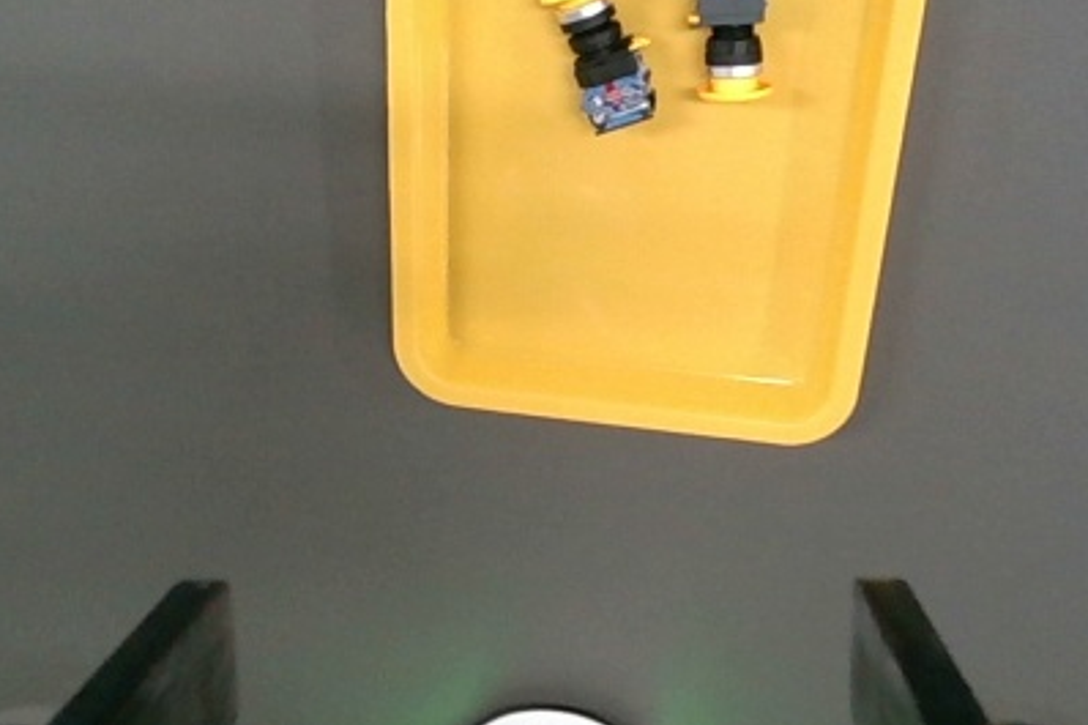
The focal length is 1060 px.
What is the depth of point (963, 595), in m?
0.664
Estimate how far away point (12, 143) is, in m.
0.634
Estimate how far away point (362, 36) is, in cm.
58.1
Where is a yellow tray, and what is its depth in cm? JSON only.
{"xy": [668, 274], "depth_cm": 60.7}
